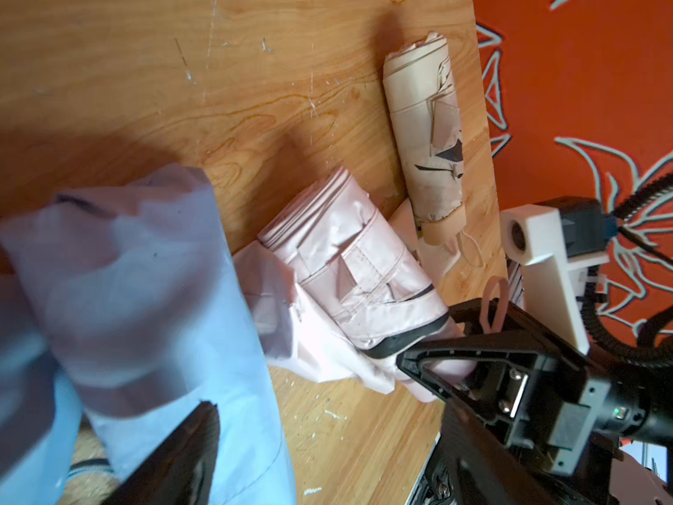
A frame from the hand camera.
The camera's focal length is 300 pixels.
- Is the camera more than 2 in away from the spot at [157, 322]? Answer yes or no.
= Yes
- Is the camera more than 4 in away from the spot at [536, 367]? Answer yes or no.
= Yes
- Is the camera more than 2 in away from the spot at [175, 382]? Answer yes or no.
= Yes
- Is the camera more than 8 in away from the spot at [624, 78]? Answer yes or no.
= Yes
- Is the camera more than 2 in away from the spot at [192, 357]? Answer yes or no.
= Yes
- Is the camera more than 2 in away from the spot at [72, 197]? Answer yes or no.
= Yes
- what depth is the spot at [82, 472] at
Report lengths in inches. Digits only.
= 4.9
